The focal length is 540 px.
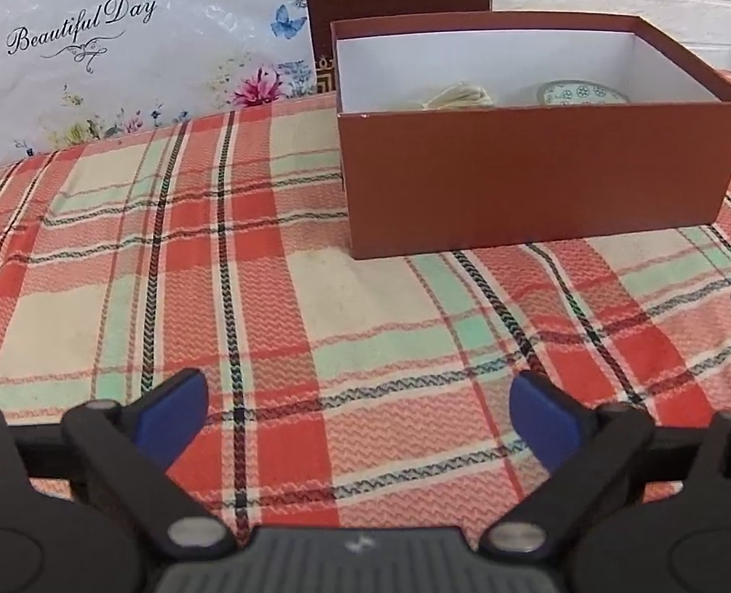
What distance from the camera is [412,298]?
0.320 meters

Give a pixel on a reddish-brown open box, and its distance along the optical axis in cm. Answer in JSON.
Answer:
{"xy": [537, 175], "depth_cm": 31.1}

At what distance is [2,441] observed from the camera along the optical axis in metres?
0.070

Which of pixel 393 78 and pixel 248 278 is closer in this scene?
pixel 248 278

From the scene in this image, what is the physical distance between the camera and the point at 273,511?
221 millimetres

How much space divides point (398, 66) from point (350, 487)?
1.131 feet

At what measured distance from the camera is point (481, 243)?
0.351m

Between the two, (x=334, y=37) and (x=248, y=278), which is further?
(x=334, y=37)

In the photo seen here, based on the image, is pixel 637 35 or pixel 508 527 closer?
pixel 508 527

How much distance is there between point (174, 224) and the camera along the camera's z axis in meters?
0.382

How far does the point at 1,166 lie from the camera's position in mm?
519

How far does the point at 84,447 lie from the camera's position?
74mm

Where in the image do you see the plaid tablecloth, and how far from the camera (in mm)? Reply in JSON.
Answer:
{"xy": [151, 277], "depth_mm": 339}

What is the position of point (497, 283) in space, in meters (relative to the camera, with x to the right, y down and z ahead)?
(0.080, -0.008, 0.325)

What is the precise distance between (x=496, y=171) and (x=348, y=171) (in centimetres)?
8.6

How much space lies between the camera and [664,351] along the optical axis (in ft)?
0.886

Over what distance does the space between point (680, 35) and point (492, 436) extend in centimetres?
70.0

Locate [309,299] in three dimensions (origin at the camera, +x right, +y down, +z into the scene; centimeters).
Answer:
(-3.3, 0.2, 32.1)

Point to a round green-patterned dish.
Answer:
[585, 94]

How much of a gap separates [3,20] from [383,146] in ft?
1.472
